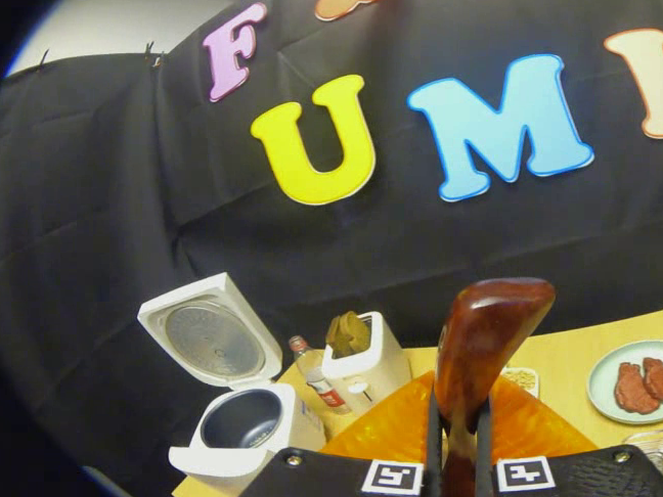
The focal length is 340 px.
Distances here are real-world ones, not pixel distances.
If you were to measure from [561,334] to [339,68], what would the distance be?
32.78 inches

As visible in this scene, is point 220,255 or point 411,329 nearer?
point 411,329

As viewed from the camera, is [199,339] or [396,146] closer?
[199,339]

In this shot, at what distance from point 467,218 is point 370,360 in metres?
0.387

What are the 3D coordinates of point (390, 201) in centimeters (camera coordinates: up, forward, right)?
(11.7, 71.7, 12.8)

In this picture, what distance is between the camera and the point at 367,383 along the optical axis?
0.519 m

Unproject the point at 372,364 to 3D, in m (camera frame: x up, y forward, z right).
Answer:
(-0.218, 0.517, 0.056)

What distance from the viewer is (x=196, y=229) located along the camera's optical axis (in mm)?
1015

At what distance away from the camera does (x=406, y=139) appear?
0.656m

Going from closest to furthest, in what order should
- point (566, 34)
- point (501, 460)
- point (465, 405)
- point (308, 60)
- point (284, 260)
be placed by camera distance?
point (501, 460) → point (465, 405) → point (566, 34) → point (308, 60) → point (284, 260)

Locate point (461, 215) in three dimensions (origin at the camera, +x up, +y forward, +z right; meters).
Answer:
(0.080, 0.653, 0.273)

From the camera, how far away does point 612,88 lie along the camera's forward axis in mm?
400

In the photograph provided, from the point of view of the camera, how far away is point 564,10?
1.282 ft

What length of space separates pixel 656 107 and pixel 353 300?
0.885 metres

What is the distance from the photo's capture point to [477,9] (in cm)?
48.8

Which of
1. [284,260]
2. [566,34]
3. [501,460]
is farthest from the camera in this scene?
[284,260]

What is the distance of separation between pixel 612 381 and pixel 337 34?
3.258 ft

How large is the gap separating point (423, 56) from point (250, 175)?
1.771ft

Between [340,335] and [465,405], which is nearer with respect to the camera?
[465,405]

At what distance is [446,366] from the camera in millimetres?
85

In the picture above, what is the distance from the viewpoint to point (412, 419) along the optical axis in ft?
0.313

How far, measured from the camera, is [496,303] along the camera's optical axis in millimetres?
67

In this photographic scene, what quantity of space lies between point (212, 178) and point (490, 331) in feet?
3.195
